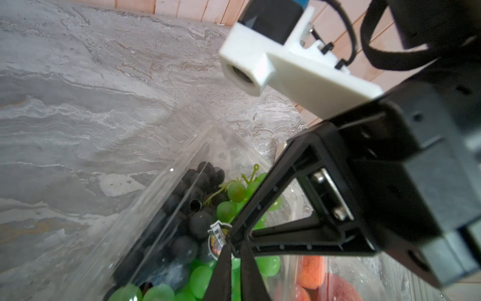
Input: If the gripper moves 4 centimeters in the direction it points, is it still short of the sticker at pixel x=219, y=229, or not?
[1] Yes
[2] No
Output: [2] No
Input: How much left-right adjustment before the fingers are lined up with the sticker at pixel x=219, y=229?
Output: Left 1.1 centimeters
